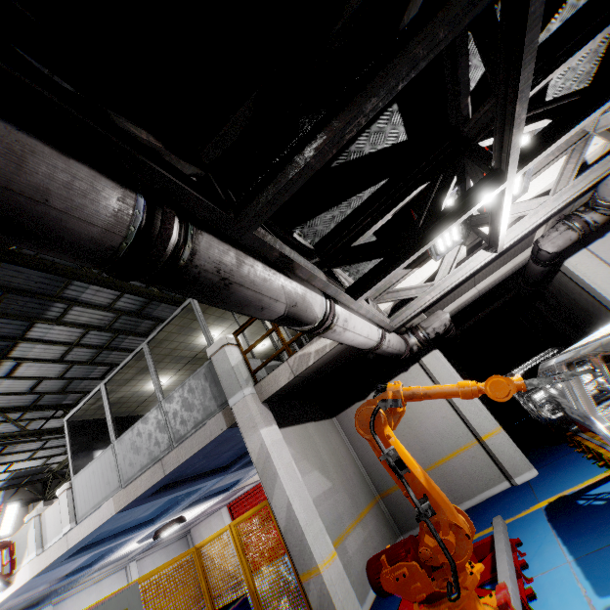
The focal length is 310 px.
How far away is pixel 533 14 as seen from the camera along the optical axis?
5.59 feet

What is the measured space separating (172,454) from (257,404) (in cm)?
269

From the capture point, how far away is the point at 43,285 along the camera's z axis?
7989mm

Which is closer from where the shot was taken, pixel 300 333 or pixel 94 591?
pixel 300 333

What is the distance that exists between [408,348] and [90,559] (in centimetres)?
1457

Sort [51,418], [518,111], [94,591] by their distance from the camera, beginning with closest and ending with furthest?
[518,111]
[51,418]
[94,591]

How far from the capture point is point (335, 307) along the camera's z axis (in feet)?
11.0

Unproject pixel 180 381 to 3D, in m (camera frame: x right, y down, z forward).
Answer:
(-4.45, 2.74, 11.16)

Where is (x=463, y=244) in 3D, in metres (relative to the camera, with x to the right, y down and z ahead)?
(2.56, -0.97, 5.05)

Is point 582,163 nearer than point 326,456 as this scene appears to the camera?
Yes

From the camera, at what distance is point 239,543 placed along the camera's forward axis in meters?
5.61

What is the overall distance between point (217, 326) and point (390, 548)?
25.1 feet

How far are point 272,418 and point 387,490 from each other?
13.8 feet

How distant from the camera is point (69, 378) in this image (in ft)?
36.9

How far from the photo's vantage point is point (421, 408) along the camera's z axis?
321 inches

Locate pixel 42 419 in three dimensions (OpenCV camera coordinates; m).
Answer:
(-10.41, 4.56, 12.37)

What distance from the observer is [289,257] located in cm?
234

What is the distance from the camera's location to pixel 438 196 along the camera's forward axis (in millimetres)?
3423

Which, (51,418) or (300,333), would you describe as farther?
(51,418)

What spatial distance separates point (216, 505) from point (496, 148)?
2167 cm

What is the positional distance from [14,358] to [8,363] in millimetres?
266

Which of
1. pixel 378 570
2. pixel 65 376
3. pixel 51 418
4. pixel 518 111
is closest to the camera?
pixel 518 111

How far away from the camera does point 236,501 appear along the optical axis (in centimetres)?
1939
